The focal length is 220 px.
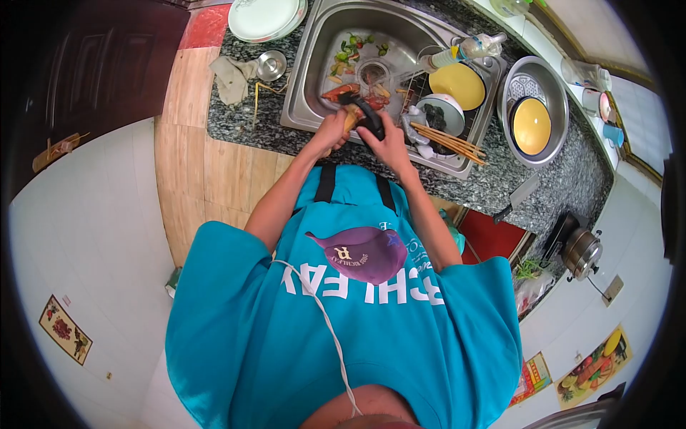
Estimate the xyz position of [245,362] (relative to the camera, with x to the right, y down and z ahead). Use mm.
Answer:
(-89, 138, 148)

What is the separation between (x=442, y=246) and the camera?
1.268ft

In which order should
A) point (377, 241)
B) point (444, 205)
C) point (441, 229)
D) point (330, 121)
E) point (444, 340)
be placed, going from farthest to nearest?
point (444, 205) > point (330, 121) > point (441, 229) > point (377, 241) > point (444, 340)

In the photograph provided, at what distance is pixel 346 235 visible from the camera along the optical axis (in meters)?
0.321

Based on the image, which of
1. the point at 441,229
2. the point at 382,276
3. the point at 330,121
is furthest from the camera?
the point at 330,121

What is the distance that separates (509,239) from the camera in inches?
36.28

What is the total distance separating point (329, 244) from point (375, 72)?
0.609 meters

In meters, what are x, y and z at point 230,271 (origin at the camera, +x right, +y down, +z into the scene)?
(-0.146, 0.079, 0.248)

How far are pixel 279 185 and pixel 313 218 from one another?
11.3 cm

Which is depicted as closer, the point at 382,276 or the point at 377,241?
the point at 382,276

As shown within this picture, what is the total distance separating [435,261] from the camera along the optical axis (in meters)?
0.397

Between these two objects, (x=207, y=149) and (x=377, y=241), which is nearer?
(x=377, y=241)

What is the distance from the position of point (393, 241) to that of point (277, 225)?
21.4 cm

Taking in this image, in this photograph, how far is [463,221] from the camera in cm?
139.3

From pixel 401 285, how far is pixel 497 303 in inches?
6.48

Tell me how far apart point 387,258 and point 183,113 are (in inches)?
62.43

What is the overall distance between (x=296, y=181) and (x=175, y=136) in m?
1.398

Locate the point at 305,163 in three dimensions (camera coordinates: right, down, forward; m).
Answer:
(-0.076, -0.092, 0.421)

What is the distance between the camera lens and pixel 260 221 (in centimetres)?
37.8

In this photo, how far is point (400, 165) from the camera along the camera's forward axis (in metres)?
0.433

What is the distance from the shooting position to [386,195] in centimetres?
47.6

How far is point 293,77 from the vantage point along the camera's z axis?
0.468 metres

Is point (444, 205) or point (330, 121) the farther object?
point (444, 205)
